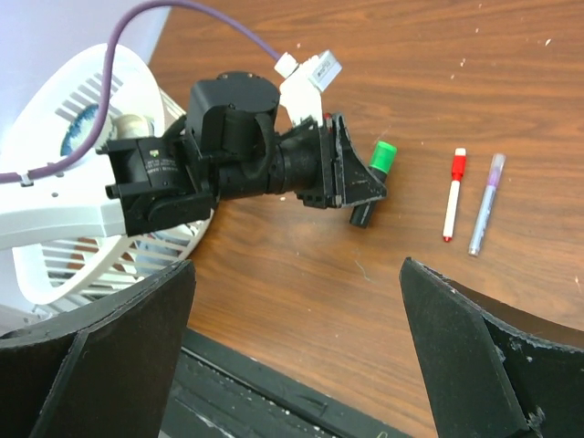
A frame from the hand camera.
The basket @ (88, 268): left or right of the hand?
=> Left
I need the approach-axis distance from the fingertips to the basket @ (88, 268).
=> 0.158 metres
